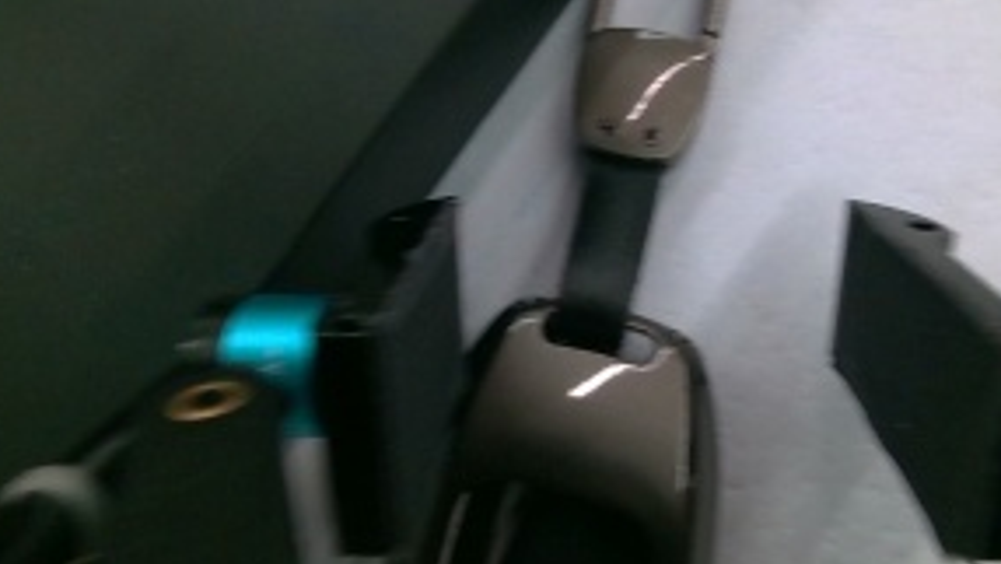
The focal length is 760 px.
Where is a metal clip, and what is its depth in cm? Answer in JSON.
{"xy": [645, 68], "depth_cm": 11.7}
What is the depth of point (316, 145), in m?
0.125
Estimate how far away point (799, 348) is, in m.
0.114
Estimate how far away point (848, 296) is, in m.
0.091
